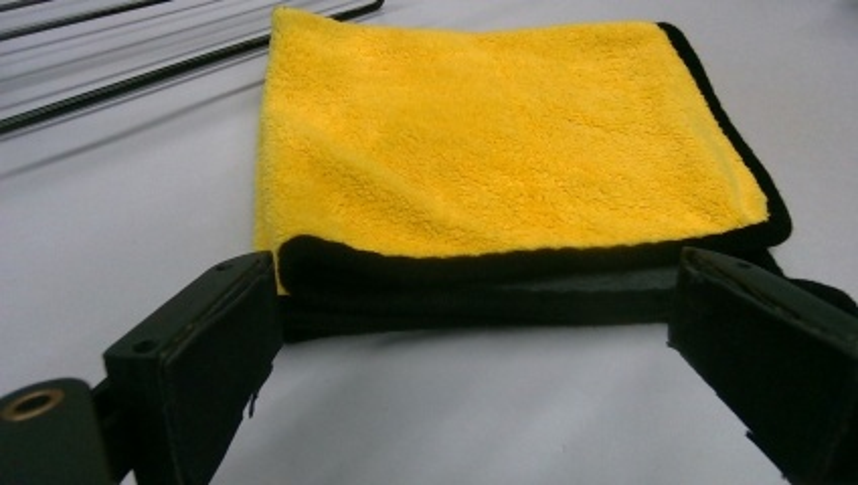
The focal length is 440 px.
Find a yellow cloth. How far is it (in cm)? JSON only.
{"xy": [460, 144], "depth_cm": 18.0}
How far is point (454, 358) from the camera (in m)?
0.135
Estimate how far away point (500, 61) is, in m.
0.214
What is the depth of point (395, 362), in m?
0.132
